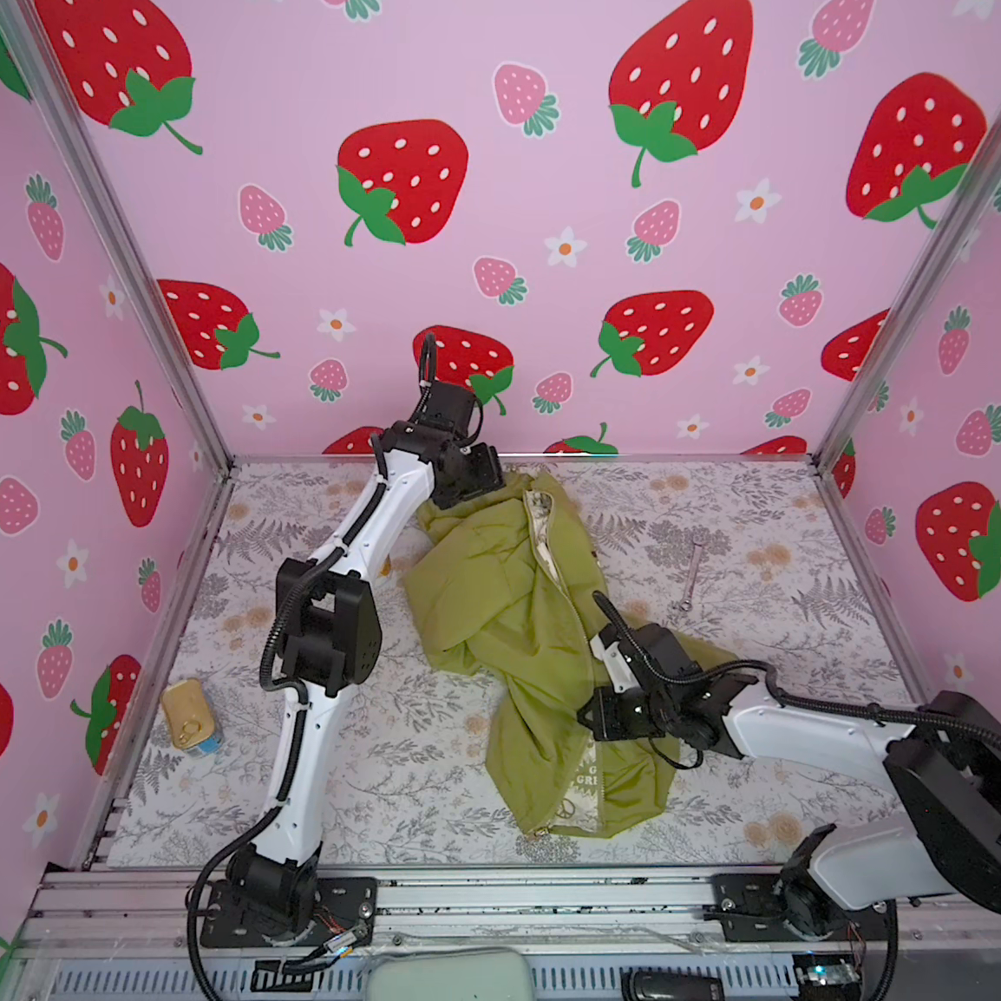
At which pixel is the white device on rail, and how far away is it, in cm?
(487, 972), 68.5 cm
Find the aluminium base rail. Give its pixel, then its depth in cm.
(752, 911), 75.1 cm
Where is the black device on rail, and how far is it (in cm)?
(669, 985), 72.7 cm
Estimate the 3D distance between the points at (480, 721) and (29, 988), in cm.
59.0
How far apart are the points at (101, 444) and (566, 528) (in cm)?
69.5
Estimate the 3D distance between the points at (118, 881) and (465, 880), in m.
0.433
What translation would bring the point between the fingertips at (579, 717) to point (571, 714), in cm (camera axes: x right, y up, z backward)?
-1.2, 0.5, 0.1
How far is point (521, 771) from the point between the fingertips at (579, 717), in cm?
11.3
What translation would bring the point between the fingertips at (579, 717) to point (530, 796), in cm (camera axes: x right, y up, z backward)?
-7.4, -8.1, 6.9
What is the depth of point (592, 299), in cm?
102.5
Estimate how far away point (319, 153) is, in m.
0.858
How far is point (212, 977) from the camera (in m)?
0.718
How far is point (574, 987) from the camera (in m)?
0.712
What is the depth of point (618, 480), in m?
1.214
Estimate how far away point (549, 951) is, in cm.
73.5
